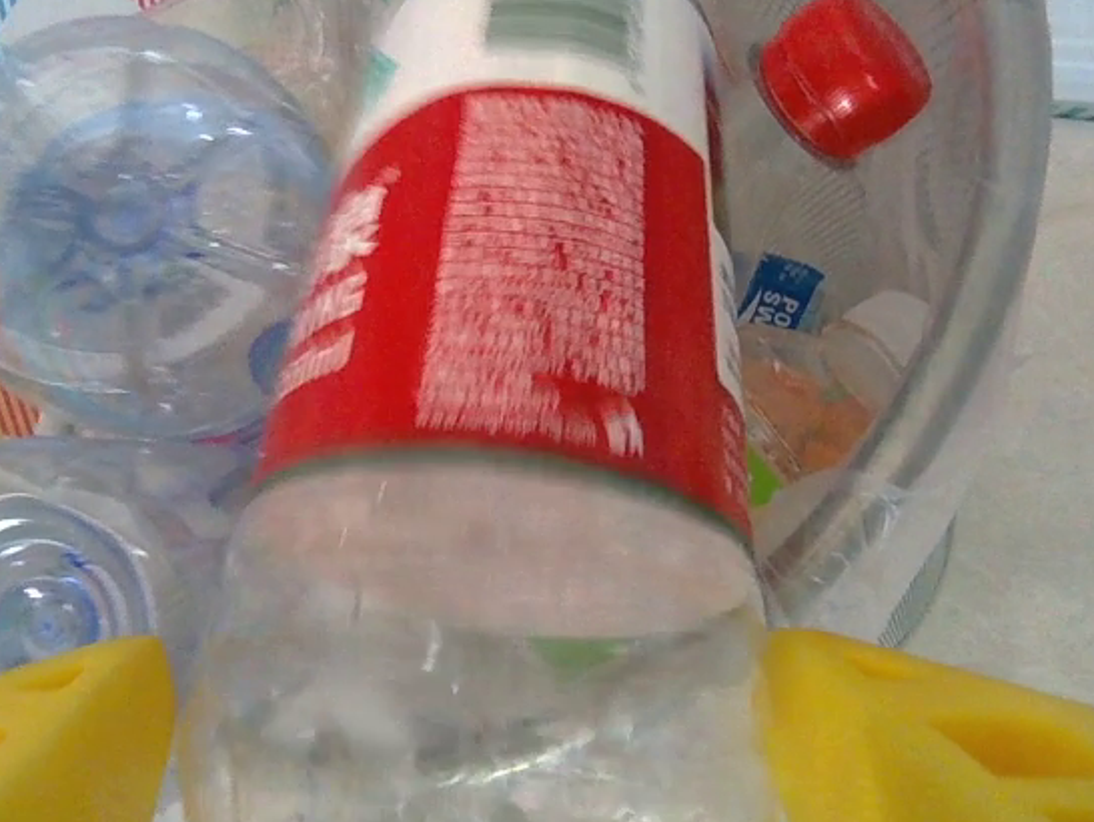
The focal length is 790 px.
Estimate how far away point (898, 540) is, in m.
0.110
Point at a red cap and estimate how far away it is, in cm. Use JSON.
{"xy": [844, 69], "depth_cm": 14.6}
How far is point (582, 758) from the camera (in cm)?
7.7
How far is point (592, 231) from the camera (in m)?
0.100
